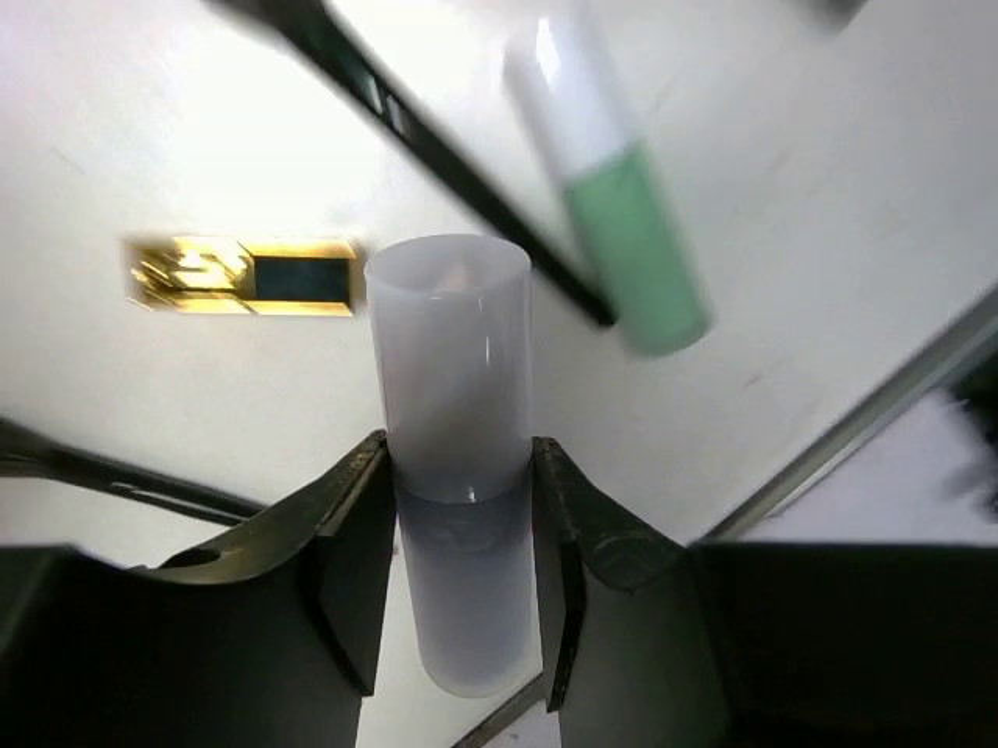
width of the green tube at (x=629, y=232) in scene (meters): 0.03
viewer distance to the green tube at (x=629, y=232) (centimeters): 21
